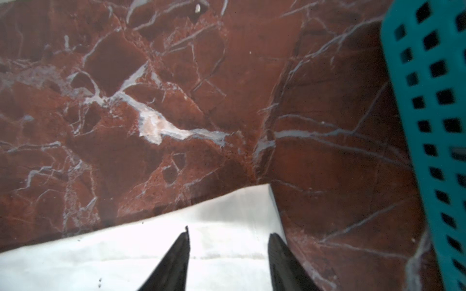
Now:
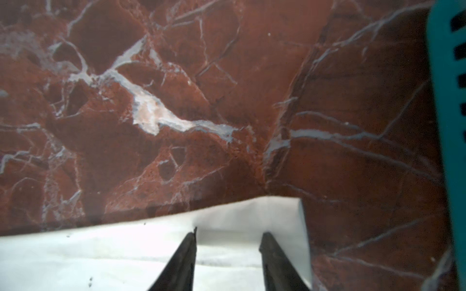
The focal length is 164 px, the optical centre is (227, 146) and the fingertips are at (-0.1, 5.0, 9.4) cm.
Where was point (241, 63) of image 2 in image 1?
[228, 78]
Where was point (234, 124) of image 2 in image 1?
[225, 130]
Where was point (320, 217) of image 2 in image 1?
[306, 208]
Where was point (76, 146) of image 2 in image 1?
[91, 159]
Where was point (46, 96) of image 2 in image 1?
[66, 117]
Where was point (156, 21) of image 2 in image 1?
[155, 49]
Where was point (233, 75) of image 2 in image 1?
[222, 89]
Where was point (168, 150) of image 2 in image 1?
[170, 156]
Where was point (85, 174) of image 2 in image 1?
[99, 182]
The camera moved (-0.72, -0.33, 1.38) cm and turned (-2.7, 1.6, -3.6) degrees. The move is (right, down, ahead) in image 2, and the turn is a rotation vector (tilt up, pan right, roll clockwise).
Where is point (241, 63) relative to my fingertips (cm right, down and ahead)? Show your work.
Match in image 1: (228, 78)
Lens distortion: small
Corrected for the turn = (228, 78) rotated by (2.7, -1.6, 3.6) degrees = (228, 69)
Disparity in x = 228 - 241 = -13 px
Pixels from centre = 228 - 227 = 1 px
Depth = (focal length * move right - pixels from centre * move ahead) / disparity = (164 * (-0.72) - 1 * 1.38) / (-13) = (-118.08 - 1.38) / (-13) = -119.46 / (-13) = 9.2 cm
Right of the camera: about 0.8 cm
Down from the camera: about -4.3 cm
From the fingertips = (right, down, depth) - fingertips = (0.8, -4.3, 9.2) - (-0.1, 5.0, 9.4) = (0.9, -9.3, -0.2) cm
Between the fingers? no
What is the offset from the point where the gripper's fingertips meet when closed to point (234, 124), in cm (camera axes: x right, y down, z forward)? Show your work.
Match in image 1: (225, 130)
Lens distortion: small
Corrected for the turn = (225, 130) rotated by (2.7, -1.6, 3.6) degrees = (222, 122)
Disparity in x = 222 - 234 = -12 px
Pixels from centre = 222 - 227 = -5 px
Depth = (focal length * move right - pixels from centre * move ahead) / disparity = (164 * (-0.72) - (-5) * 1.38) / (-12) = (-118.08 - (-6.9)) / (-12) = -111.18 / (-12) = 9.3 cm
Right of the camera = (x - centre x) * depth / focal length = (234 - 227) * 9.3 / 164 = 0.4 cm
Down from the camera = (y - centre y) * depth / focal length = (124 - 146) * 9.3 / 164 = -1.2 cm
From the fingertips = (right, down, depth) - fingertips = (0.4, -1.2, 9.3) - (-0.1, 5.0, 9.4) = (0.5, -6.2, -0.1) cm
Between the fingers? no
